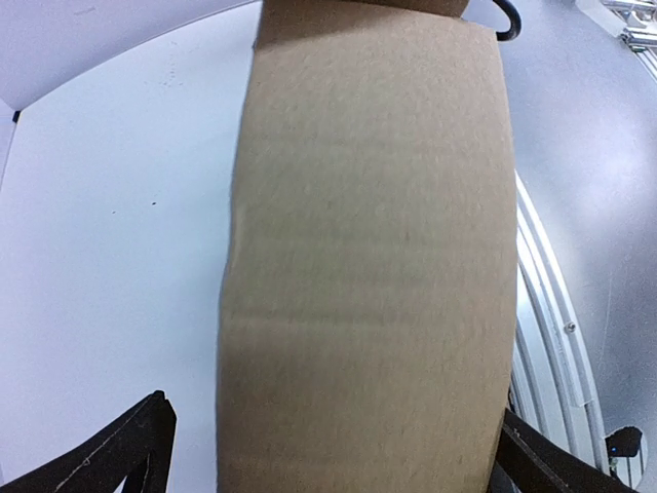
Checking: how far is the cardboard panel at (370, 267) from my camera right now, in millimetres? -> 70 mm
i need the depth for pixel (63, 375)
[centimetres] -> 35.2 cm
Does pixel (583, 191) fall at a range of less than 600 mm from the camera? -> Yes
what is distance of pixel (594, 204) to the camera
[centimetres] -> 32.9 cm
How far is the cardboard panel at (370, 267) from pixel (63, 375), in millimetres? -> 480 mm
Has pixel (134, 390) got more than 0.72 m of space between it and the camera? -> No
